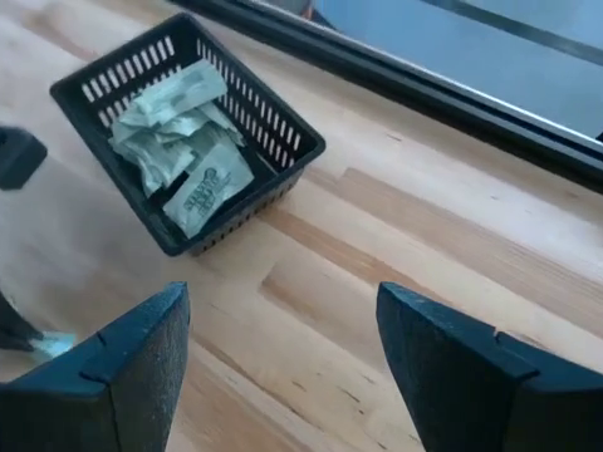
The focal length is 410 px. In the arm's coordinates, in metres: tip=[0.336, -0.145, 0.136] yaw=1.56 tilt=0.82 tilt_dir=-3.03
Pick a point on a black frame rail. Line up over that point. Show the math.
Black frame rail: at (574, 156)
Spot straight below the gripper: (299, 367)
Gap right in the image ≈ 0.189 m
Gap up in the image ≈ 0.130 m
Image right, in the arm's axes = (cos(yaw), sin(yaw)) = (cos(1.56), sin(1.56)) = (0.011, 1.000)
Image up, in the arm's axes = (-sin(yaw), cos(yaw)) = (-1.000, 0.011)
Move = gap right × image right + gap up × image up = 0.189 × (0.011, 1.000) + 0.130 × (-1.000, 0.011) = (-0.128, 0.190) m
New position = tip + move = (0.336, -0.145) + (-0.128, 0.190) = (0.208, 0.045) m
Length of the move = √((-0.128)² + 0.190²) = 0.229 m
Lined up to begin with (within 0.02 m)? 0.229 ≥ 0.02, so no
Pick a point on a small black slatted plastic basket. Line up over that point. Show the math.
Small black slatted plastic basket: at (94, 93)
Spot straight below the gripper: (299, 367)
Gap right in the image ≈ -0.136 m
Gap up in the image ≈ 0.181 m
Image right, in the arm's axes = (cos(yaw), sin(yaw)) = (cos(1.56), sin(1.56)) = (0.011, 1.000)
Image up, in the arm's axes = (-sin(yaw), cos(yaw)) = (-1.000, 0.011)
Move = gap right × image right + gap up × image up = -0.136 × (0.011, 1.000) + 0.181 × (-1.000, 0.011) = (-0.182, -0.134) m
New position = tip + move = (0.336, -0.145) + (-0.182, -0.134) = (0.154, -0.279) m
Length of the move = √((-0.182)² + (-0.134)²) = 0.226 m
Lined up to begin with (within 0.02 m)? 0.226 ≥ 0.02, so no
